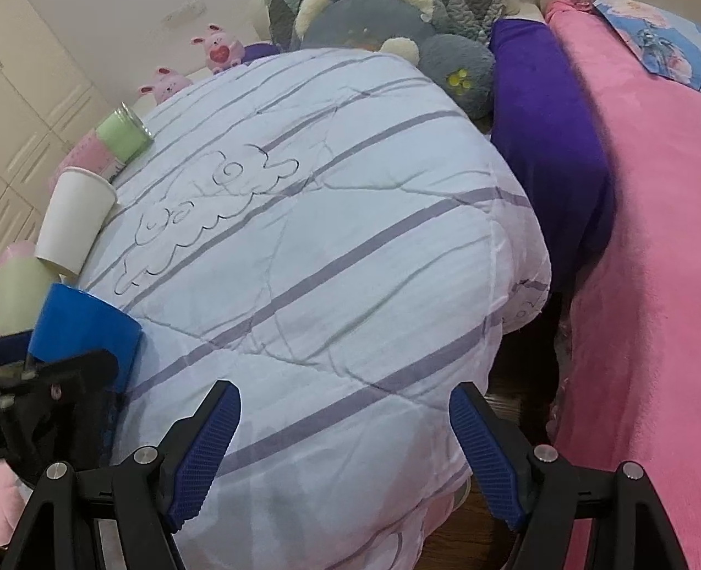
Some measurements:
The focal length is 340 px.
(1) Estimate the camera's range to pixel column 359, row 41.
a) 53.2 inches
b) 12.1 inches
c) 25.3 inches
Solution: c)
(2) How far is pixel column 58, row 342 from where the picture was taken?
a) 4.8 inches
b) 10.0 inches
Solution: a)
(3) I want to know how far pixel column 502, row 271 is from the camera.
a) 12.8 inches
b) 6.0 inches
Solution: b)
(4) Next: depth of pixel column 278, row 120 minus depth of pixel column 175, row 244.
a) 0.7 inches
b) 1.5 inches
Solution: b)
(5) Which one is more distant from the lens: pixel column 631, row 272 or pixel column 476, row 303?
a) pixel column 476, row 303
b) pixel column 631, row 272
Solution: b)
(6) Say how far pixel column 631, row 272 is from pixel column 502, row 271.
a) 16.3 inches
b) 11.3 inches
Solution: b)
